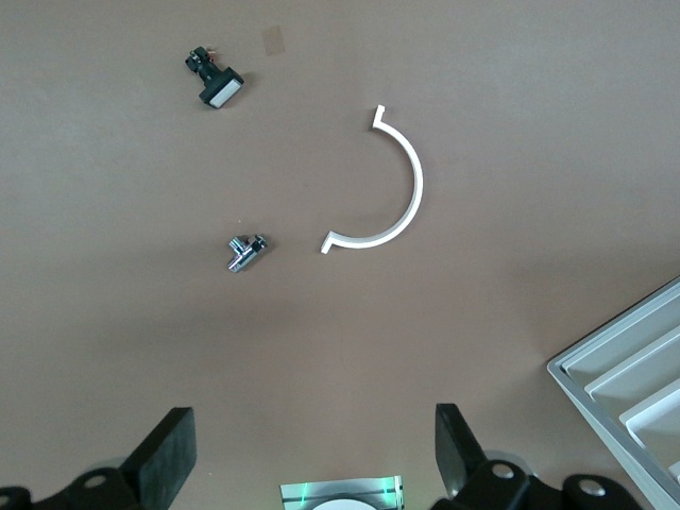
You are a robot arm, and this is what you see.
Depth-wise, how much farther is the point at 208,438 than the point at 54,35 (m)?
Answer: Around 0.145 m, I think.
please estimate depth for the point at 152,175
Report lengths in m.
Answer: That's 0.531 m.
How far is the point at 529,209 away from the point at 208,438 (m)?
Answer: 0.575 m or so.
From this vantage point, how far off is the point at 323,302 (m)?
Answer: 0.573 m, roughly.
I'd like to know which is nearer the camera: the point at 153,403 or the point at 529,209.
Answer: The point at 529,209 sits closer.
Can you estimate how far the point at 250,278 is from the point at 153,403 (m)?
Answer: About 0.254 m, straight-line.
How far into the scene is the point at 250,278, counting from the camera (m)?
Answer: Close to 0.566 m.
